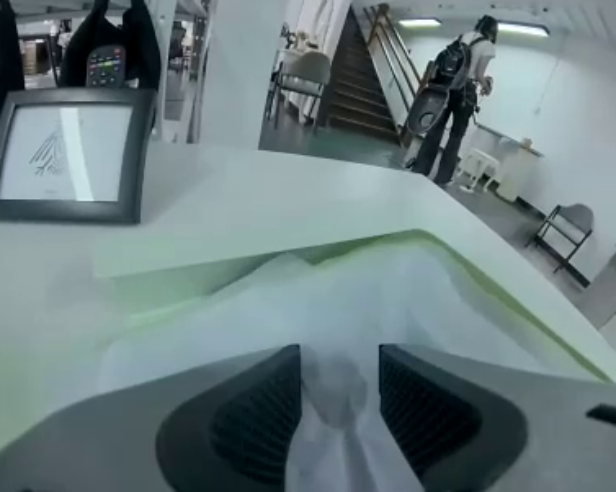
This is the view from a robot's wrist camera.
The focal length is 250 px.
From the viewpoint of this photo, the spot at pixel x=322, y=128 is 106 in away.
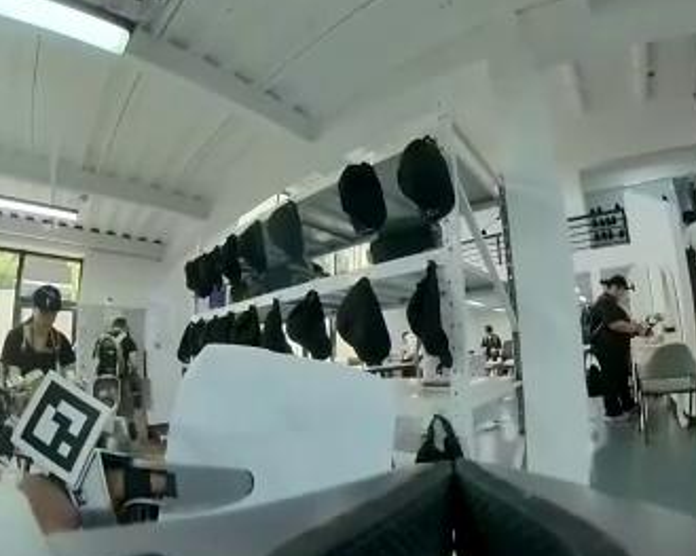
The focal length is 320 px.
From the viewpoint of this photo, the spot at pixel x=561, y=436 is 35 in away.
